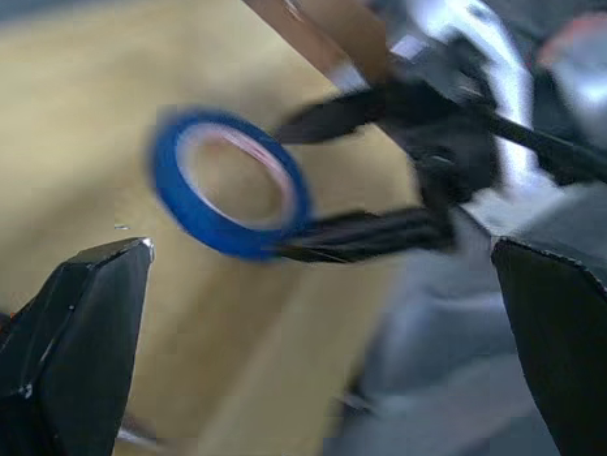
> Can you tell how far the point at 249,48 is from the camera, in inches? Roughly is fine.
17 in
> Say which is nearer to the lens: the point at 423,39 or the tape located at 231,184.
The point at 423,39
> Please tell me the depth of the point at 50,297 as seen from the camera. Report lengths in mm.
70 mm
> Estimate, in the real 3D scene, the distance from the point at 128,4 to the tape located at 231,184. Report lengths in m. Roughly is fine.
0.16 m
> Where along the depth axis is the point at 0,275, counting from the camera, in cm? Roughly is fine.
22 cm
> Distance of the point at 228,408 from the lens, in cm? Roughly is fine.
24 cm
